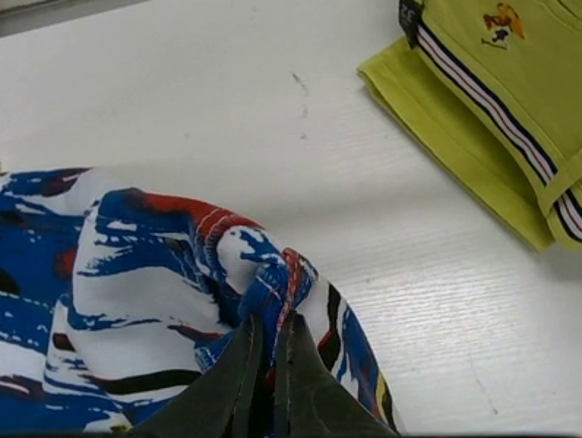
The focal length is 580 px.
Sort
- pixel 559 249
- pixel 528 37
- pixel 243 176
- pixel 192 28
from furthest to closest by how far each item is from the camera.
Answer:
pixel 192 28 → pixel 243 176 → pixel 559 249 → pixel 528 37

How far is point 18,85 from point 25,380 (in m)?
0.272

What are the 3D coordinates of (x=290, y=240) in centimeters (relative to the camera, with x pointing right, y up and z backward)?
(-0.1, -1.6, -40.9)

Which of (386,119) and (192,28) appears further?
(192,28)

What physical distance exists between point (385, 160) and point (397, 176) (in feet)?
0.052

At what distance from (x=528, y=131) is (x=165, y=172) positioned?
0.260 metres

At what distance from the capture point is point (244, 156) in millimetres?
443

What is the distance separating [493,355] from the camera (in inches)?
13.98

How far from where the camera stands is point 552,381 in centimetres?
34.3

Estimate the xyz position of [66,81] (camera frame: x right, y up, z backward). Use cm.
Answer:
(-19.3, 11.7, -50.3)

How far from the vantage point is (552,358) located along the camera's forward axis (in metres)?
0.349

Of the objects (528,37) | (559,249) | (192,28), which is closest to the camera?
(528,37)

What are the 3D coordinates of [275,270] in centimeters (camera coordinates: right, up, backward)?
(-0.4, -1.3, -14.2)

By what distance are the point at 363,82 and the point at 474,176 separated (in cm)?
11.8

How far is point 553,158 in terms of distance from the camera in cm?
33.3

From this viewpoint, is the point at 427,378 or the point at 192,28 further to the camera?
the point at 192,28

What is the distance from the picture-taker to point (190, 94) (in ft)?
1.562

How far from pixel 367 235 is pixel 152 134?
19.2 centimetres

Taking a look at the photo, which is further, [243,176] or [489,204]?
[243,176]

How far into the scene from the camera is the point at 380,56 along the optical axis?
448 millimetres

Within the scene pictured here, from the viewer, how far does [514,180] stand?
0.387 m

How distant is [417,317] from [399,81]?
0.576ft

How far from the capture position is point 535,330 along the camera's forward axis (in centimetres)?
35.7
